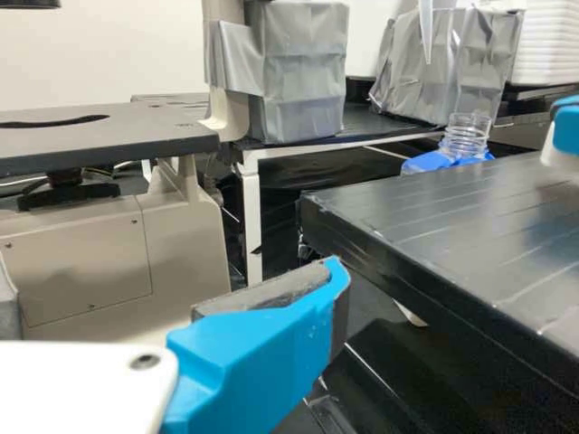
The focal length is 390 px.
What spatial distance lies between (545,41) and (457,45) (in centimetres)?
13.4

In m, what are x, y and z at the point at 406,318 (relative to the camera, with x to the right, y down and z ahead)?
(0.109, 0.095, 0.369)

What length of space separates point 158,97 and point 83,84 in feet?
0.662

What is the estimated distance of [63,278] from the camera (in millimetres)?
284

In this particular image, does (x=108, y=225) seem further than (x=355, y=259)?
Yes

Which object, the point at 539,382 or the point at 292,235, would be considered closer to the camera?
the point at 539,382

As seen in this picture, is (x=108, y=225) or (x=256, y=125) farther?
(x=256, y=125)

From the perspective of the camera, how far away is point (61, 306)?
28.9 cm

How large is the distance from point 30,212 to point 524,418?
374 mm

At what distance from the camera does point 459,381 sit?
0.984 feet

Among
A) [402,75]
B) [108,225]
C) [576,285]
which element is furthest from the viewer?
[402,75]

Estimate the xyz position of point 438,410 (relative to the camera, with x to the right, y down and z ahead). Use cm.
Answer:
(10.3, 13.4, 27.6)

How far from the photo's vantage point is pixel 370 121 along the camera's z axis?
46.2cm

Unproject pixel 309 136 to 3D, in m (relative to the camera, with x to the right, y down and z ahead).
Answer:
(0.018, -0.073, 0.355)

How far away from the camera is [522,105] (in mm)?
520

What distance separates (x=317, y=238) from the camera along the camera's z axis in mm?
225

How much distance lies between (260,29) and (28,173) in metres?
0.191

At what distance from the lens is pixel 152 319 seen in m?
0.325

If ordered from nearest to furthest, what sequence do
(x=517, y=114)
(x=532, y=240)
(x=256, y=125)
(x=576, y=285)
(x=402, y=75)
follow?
(x=576, y=285) < (x=532, y=240) < (x=256, y=125) < (x=402, y=75) < (x=517, y=114)

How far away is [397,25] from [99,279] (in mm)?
416

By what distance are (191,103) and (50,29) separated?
0.354 metres

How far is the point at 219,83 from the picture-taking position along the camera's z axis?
1.050 ft

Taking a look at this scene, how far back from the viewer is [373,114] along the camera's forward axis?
1.677ft
